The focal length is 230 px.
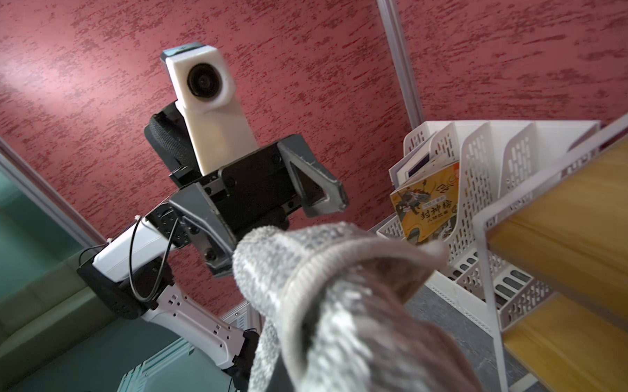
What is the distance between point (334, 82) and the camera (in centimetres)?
70.7

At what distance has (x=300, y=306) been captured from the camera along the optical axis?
6.0 cm

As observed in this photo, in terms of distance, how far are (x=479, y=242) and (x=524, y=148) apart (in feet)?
1.060

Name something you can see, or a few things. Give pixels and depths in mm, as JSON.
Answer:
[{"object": "white file organizer", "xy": [485, 165], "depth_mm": 525}]

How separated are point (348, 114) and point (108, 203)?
2.416 feet

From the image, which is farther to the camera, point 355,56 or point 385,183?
point 385,183

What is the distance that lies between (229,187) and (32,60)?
2.311 feet

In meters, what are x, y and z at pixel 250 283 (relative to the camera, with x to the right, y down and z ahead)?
(-0.022, 0.028, 0.079)

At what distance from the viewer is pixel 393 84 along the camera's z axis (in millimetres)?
763

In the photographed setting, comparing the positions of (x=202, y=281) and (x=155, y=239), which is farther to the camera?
(x=202, y=281)

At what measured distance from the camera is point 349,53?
695mm

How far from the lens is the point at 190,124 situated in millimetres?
163

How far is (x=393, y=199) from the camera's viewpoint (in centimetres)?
53.2

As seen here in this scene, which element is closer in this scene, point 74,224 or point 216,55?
point 216,55

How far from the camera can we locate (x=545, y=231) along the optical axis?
0.207 meters

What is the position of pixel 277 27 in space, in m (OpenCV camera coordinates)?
(-0.099, -0.419, 0.621)

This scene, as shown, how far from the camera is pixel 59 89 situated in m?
0.530

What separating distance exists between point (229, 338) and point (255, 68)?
61.7cm
